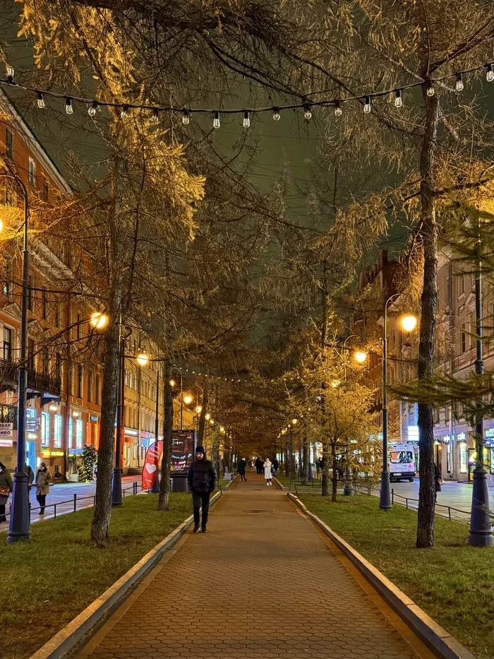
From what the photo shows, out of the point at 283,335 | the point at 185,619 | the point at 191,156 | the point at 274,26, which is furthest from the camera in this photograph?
the point at 283,335

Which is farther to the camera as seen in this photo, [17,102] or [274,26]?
[17,102]

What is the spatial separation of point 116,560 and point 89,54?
26.0ft

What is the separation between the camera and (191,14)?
623cm

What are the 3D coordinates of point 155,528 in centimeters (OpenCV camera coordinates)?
(-212, 462, 1627)

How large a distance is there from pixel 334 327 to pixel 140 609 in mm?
26523

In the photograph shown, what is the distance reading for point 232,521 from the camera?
20.0 m

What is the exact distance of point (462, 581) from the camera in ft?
30.8

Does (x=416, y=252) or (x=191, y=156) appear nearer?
(x=191, y=156)

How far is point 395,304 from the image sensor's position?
55.2 ft

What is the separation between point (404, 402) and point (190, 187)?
5325mm

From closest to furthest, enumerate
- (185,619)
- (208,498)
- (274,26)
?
(274,26) → (185,619) → (208,498)

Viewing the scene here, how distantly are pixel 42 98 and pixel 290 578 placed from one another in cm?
737

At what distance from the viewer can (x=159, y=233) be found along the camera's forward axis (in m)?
13.0

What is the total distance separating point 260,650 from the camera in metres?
6.40

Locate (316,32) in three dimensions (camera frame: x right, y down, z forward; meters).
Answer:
(0.68, -2.91, 6.88)

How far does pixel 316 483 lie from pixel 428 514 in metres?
34.0

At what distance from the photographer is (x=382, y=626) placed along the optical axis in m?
7.46

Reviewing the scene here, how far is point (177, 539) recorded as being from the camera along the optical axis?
15062mm

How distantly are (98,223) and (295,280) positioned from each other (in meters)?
4.99

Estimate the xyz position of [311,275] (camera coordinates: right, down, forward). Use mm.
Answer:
(982, -816, 10648)

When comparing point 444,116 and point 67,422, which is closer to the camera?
point 444,116

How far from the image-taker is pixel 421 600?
8422 mm
